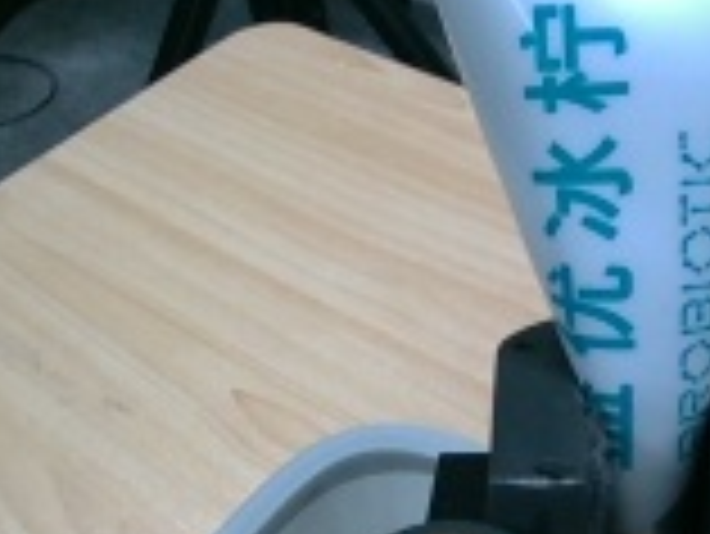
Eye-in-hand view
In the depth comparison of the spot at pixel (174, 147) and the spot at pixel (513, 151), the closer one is the spot at pixel (513, 151).
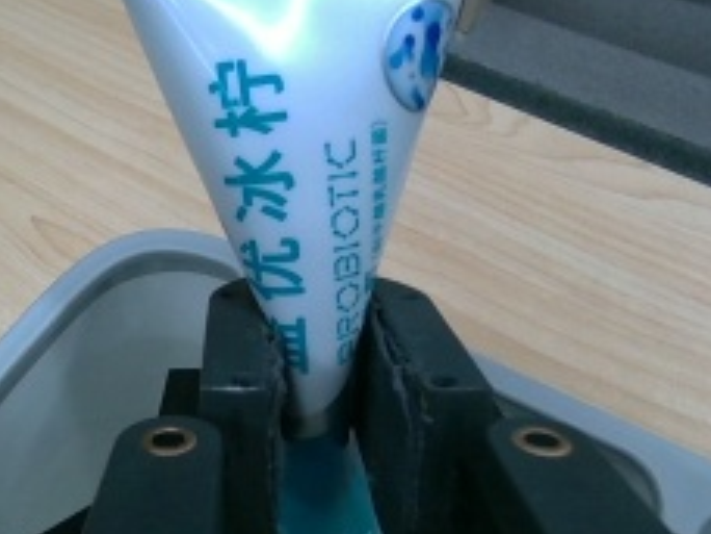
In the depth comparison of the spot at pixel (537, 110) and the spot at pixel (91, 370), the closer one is the spot at pixel (91, 370).
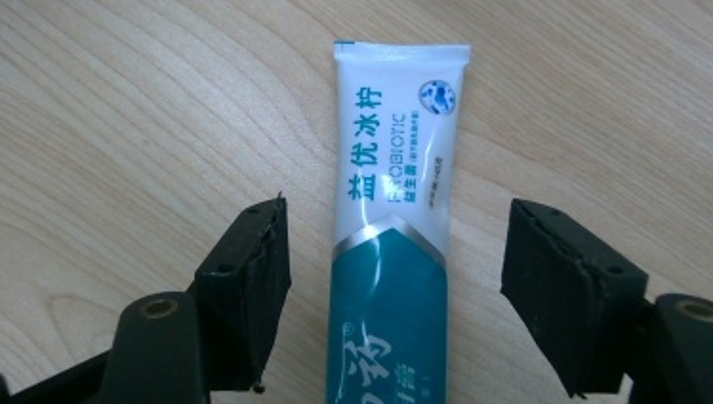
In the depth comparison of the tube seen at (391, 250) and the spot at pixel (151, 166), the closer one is the tube seen at (391, 250).
